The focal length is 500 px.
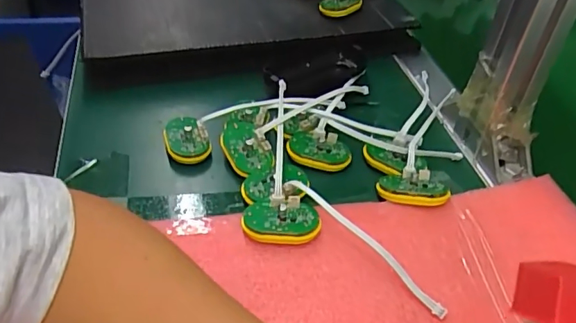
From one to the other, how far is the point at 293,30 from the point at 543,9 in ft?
0.843

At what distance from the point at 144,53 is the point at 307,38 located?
0.166 metres

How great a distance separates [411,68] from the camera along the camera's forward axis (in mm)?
542

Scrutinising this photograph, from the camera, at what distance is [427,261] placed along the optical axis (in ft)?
1.125

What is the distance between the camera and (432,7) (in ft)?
2.413

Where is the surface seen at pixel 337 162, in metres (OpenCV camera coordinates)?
(0.041, 0.001, 0.414)

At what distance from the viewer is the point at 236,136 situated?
418 mm

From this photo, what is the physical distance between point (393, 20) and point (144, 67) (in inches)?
10.73

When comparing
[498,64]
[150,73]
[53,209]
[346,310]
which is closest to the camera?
[53,209]

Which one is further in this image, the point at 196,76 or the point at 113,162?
the point at 196,76

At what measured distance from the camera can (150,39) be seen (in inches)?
19.27

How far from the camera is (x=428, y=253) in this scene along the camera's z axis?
34.8 centimetres

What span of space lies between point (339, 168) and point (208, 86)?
17.4 centimetres

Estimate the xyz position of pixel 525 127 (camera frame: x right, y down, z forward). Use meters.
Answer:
(0.197, -0.028, 0.411)

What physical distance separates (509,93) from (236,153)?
0.224 metres

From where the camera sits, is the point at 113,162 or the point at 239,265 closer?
the point at 239,265

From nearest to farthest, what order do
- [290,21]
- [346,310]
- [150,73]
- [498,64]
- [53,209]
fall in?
1. [53,209]
2. [346,310]
3. [498,64]
4. [150,73]
5. [290,21]

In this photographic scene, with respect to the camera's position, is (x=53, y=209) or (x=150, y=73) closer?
(x=53, y=209)

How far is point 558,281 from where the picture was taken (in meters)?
0.142

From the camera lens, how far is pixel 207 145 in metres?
0.420

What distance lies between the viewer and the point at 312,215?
35.0 cm

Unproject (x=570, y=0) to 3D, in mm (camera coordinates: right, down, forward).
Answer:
(198, -113, 346)
